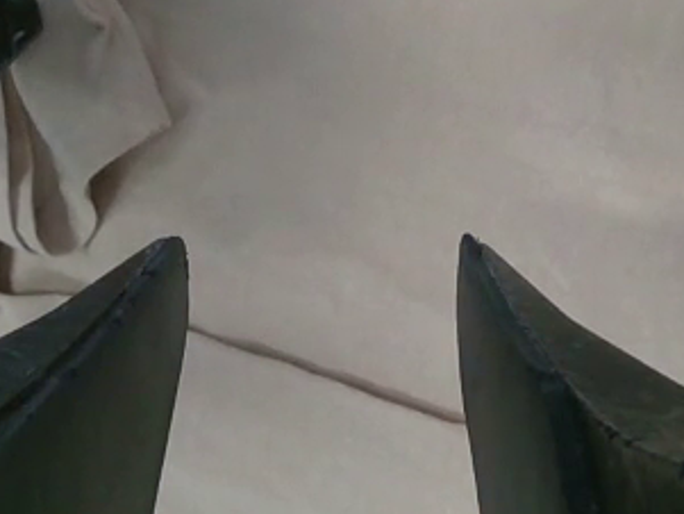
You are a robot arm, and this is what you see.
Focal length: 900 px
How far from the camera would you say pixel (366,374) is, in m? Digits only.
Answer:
0.276
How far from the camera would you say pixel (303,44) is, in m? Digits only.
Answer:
0.256
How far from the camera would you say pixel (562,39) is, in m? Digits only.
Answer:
0.224
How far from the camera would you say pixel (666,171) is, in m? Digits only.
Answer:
0.222
